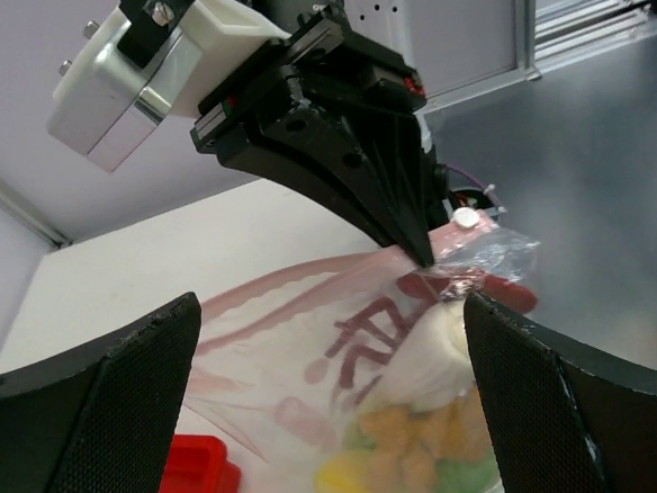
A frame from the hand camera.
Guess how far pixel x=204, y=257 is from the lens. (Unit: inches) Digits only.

29.7

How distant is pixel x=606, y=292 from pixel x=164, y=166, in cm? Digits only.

76.9

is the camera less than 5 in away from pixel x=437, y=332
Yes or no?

No

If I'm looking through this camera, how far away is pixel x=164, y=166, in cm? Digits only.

86.7

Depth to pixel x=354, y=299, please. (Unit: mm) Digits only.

247

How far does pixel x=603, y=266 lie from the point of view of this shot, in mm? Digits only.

505

